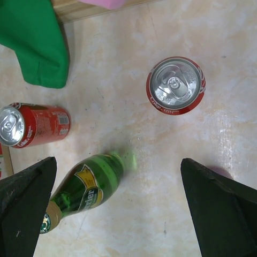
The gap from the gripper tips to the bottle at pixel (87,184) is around 11.6 cm.
